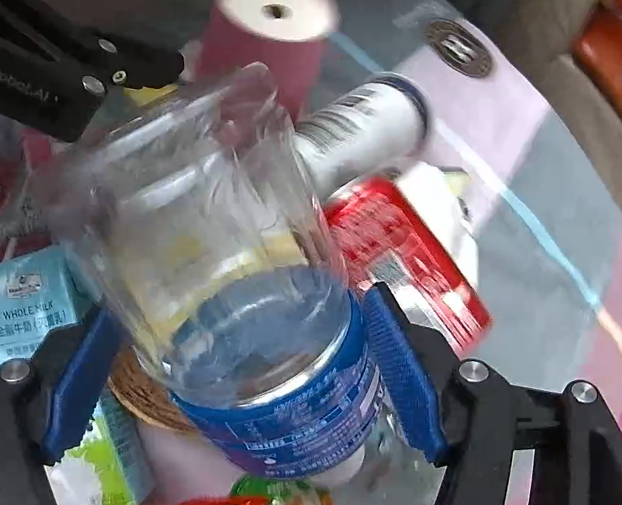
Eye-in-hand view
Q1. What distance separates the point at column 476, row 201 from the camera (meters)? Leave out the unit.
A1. 0.298

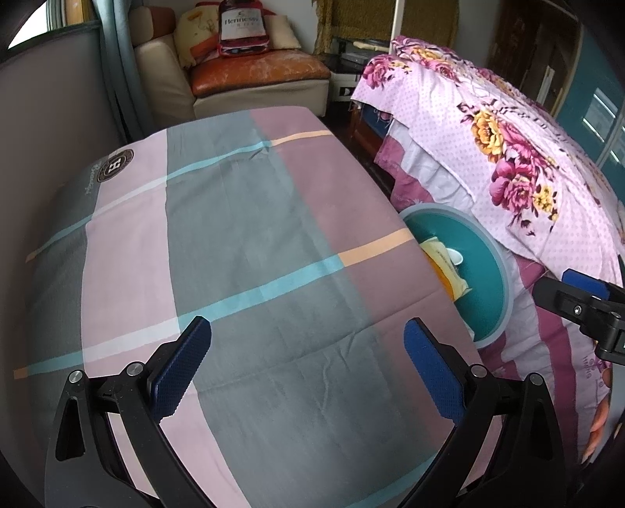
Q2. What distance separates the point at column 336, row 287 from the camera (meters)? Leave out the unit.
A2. 0.209

